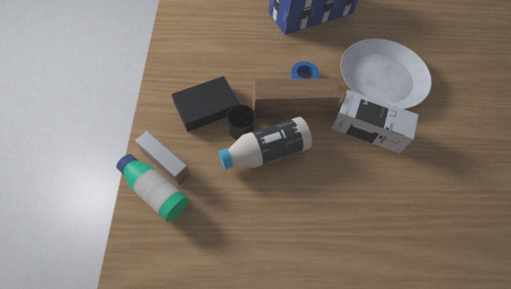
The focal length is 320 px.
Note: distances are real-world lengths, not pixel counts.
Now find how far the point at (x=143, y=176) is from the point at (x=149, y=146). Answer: roughly 5.1 centimeters
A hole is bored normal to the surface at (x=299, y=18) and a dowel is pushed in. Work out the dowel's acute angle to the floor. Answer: roughly 0°
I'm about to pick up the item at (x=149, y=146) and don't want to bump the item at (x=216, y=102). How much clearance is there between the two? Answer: roughly 5.2 centimeters
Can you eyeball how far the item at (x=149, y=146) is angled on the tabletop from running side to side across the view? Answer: roughly 40°
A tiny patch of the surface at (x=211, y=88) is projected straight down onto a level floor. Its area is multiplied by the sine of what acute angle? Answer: roughly 90°
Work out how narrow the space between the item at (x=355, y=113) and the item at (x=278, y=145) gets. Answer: roughly 6.2 centimeters
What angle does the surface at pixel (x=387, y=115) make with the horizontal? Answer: roughly 0°
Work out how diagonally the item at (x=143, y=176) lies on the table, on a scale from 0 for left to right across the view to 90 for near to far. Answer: roughly 40°
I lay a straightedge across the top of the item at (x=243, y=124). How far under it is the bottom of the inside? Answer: roughly 3.7 centimeters
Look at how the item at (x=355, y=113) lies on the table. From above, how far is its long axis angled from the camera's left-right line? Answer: roughly 22°
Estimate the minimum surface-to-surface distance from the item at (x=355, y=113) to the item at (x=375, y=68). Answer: roughly 1.4 centimeters
